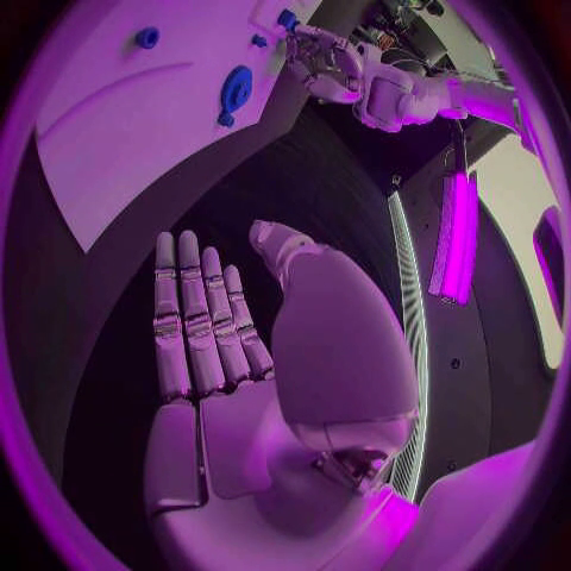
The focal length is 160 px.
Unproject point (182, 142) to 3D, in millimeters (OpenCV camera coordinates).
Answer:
(-128, -146, 152)

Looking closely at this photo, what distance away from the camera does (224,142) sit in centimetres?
26.2

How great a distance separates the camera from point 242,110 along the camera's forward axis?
0.724 feet

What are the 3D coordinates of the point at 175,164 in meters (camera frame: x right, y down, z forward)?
(-0.144, -0.129, 0.165)

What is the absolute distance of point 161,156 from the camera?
132mm

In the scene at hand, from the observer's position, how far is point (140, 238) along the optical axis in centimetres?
18.3

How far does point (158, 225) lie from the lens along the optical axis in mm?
215

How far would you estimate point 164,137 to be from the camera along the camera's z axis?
0.392 feet

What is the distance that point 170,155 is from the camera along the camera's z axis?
5.76 inches

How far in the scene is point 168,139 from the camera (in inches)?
4.99

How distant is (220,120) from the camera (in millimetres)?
186
